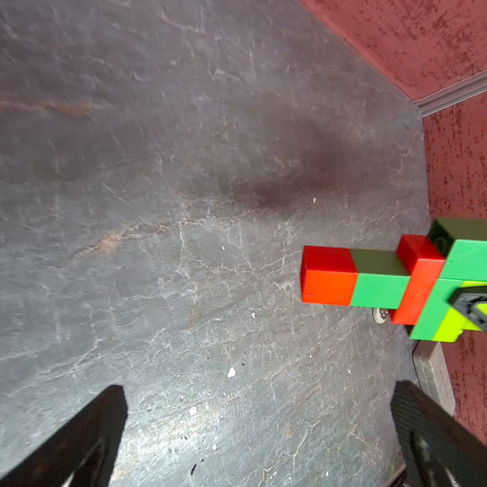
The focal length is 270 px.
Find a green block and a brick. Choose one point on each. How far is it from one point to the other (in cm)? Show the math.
Green block: pixel (382, 276), depth ≈ 20.3 cm
Brick: pixel (328, 272), depth ≈ 20.4 cm
Offset in the image plane ≈ 4.0 cm
Depth offset = 20.4 − 20.3 = 0.1 cm
Total distance = √(offset in the image plane² + depth offset²) = √(4.0² + 0.1²) = 4.0 cm
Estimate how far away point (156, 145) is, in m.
0.25
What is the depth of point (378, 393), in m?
0.46
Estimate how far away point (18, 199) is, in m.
0.19
